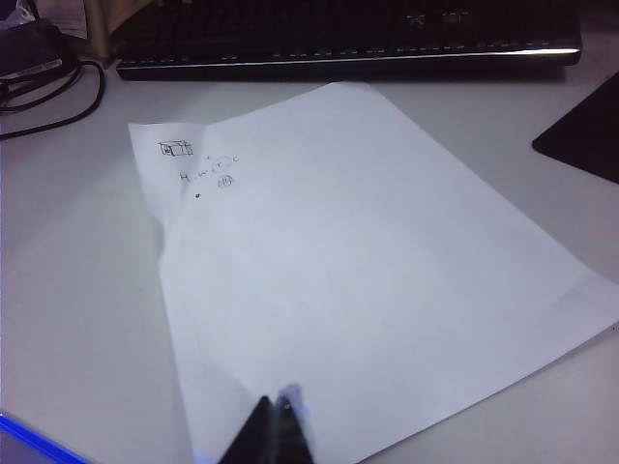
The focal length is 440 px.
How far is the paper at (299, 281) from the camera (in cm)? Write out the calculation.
Physical span ≈ 21.7 cm
Edges: (168, 309), (544, 232)
Span in the image = √((544 − 168)² + (309 − 232)²) = 384 px
Depth = focal length × physical span ÷ span in the image = 440 × 21.7 ÷ 384 = 24.9 cm
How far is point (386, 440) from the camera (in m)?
0.184
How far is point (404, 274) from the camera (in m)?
0.243
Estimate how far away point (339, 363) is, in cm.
21.1
